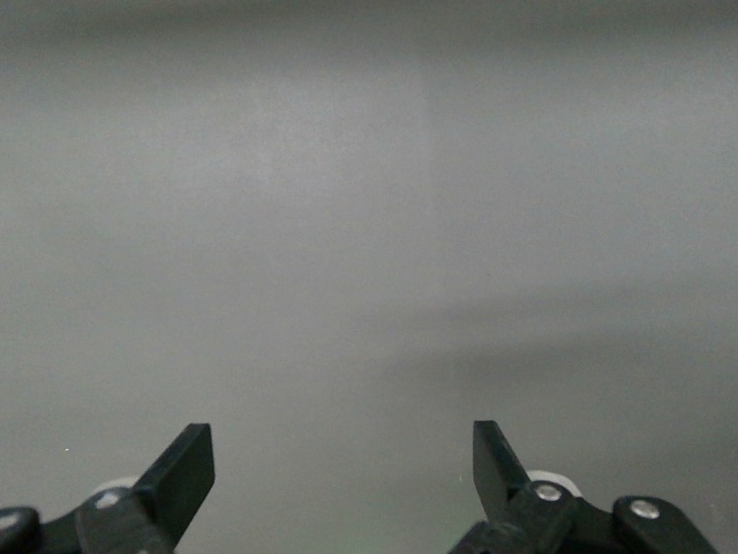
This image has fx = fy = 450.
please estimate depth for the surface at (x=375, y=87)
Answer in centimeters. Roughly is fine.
55 centimeters
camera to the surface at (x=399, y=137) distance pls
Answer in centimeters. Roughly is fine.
56 centimeters
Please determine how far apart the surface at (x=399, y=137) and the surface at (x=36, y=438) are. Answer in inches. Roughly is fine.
26 inches
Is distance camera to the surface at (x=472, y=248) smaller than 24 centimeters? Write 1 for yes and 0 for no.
0
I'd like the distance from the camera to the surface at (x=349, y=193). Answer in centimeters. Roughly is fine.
57 centimeters
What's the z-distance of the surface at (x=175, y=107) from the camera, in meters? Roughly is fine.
0.56 meters
